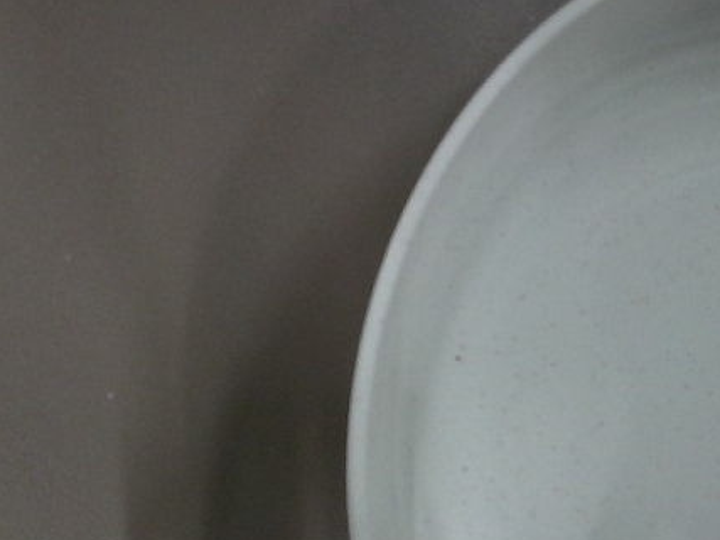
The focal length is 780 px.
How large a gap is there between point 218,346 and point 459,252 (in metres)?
0.052

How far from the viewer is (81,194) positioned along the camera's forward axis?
0.489 feet

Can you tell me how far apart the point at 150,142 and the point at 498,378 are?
8.5 centimetres

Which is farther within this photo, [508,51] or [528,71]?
[508,51]

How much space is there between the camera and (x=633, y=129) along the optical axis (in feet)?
0.568

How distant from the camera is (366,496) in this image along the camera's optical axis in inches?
5.41

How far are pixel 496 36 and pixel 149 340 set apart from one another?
9.6 cm

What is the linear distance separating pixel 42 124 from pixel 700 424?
0.494 feet

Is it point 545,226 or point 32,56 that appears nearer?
point 32,56

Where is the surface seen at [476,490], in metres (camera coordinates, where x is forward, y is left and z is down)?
(0.162, -0.024, 0.046)

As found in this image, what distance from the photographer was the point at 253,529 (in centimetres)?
15.3

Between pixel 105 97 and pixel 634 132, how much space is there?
0.362 ft

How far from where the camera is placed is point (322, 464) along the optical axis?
0.157 meters

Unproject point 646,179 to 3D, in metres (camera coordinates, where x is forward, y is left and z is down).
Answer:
(0.174, -0.062, -0.019)

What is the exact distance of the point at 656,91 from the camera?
0.564ft

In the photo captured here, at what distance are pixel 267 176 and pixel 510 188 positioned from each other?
0.049 meters

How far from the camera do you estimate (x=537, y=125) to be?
0.524ft

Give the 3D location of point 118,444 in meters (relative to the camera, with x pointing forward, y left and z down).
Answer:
(0.148, 0.047, 0.034)

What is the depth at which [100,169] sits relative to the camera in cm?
15.0

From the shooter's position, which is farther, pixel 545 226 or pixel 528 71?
pixel 545 226

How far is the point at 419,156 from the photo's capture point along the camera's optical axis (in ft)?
0.541
